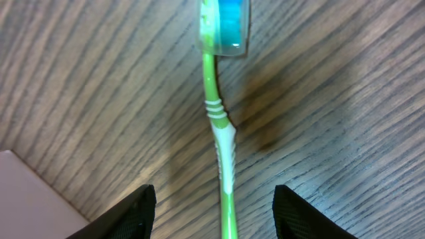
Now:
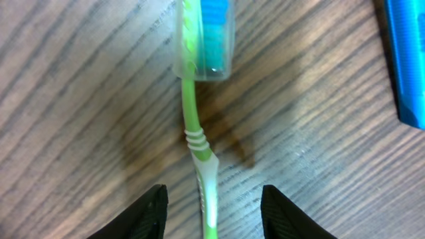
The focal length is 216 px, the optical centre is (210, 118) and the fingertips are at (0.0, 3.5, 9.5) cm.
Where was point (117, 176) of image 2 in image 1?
[167, 149]
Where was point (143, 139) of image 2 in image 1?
[190, 116]
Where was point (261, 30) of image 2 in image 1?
[297, 9]
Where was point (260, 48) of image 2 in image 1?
[296, 26]
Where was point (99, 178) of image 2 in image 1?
[153, 151]
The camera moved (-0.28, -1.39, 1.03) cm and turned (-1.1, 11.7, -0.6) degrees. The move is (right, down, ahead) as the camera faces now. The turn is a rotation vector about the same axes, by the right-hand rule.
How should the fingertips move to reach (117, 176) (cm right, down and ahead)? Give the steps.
Same point in image 1: (167, 149)
Lens distortion: small
Without the rotation = (167, 149) rotated by (1.1, -11.7, 0.6) degrees = (118, 146)
Disparity in y = 146 - 176 = -30 px
Pixels from centre = 146 - 118 = 28 px
Depth = (focal length * move down - pixels from centre * move ahead) / disparity = (216 * (-1.39) - 28 * 1.03) / (-30) = (-300.24 - 28.84) / (-30) = -329.08 / (-30) = 11.0 cm
Right of the camera = (x - centre x) * depth / focal length = (117 - 210) * 11.0 / 216 = -4.7 cm
Down from the camera = (y - centre y) * depth / focal length = (176 - 118) * 11.0 / 216 = 3.0 cm
Offset = (right, down, depth) - fingertips = (-4.7, 3.0, 11.0) - (0.0, 3.5, 9.5) = (-4.7, -0.5, 1.5) cm
Is that point where the fingertips would close? no
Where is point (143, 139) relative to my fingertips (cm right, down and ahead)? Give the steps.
Same point in image 1: (190, 116)
Lens distortion: small
Without the rotation = (190, 116) rotated by (1.1, -11.7, 0.6) degrees = (144, 111)
Disparity in y = 111 - 139 = -28 px
Pixels from centre = 111 - 118 = -7 px
Depth = (focal length * move down - pixels from centre * move ahead) / disparity = (216 * (-1.39) - (-7) * 1.03) / (-28) = (-300.24 - (-7.21)) / (-28) = -293.03 / (-28) = 10.5 cm
Right of the camera = (x - centre x) * depth / focal length = (143 - 210) * 10.5 / 216 = -3.3 cm
Down from the camera = (y - centre y) * depth / focal length = (139 - 118) * 10.5 / 216 = 1.0 cm
Offset = (right, down, depth) - fingertips = (-3.3, 1.0, 10.5) - (0.0, 3.5, 9.5) = (-3.3, -2.5, 1.0) cm
Is that point where the fingertips would close? no
